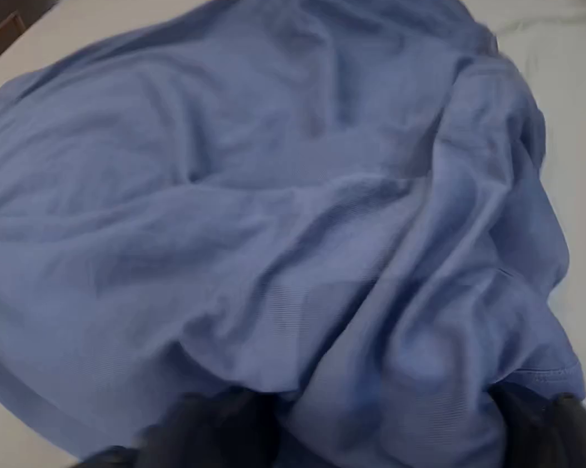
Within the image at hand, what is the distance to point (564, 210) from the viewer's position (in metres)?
0.12

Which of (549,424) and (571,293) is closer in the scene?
(549,424)

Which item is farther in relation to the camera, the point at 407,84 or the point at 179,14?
the point at 179,14

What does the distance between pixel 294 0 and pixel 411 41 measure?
9.1cm

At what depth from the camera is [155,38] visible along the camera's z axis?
0.815ft

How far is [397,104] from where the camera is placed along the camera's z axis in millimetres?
168

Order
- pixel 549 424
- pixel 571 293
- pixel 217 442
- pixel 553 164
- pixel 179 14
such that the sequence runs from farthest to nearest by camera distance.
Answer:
pixel 179 14 > pixel 553 164 > pixel 571 293 > pixel 217 442 > pixel 549 424

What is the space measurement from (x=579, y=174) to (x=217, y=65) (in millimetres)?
250

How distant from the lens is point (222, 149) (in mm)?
175

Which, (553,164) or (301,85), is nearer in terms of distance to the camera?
(553,164)

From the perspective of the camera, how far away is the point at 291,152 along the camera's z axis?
16.0 cm

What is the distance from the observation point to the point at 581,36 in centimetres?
21.9

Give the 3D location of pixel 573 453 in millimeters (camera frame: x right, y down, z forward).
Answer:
(57, 49, 37)

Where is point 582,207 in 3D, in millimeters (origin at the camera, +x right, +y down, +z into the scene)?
(149, -17, 116)

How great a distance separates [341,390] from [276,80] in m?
0.17

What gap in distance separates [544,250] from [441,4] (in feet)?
0.70

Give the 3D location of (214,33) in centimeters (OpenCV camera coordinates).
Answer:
(-7.5, -16.5, 23.1)

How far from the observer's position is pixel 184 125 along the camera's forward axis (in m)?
0.19

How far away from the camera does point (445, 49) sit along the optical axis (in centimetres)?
17.7

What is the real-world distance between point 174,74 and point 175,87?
0.03 m

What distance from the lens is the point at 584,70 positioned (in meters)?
0.18

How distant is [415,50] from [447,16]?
6.0 cm

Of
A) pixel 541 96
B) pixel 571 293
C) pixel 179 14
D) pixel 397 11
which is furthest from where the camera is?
pixel 179 14
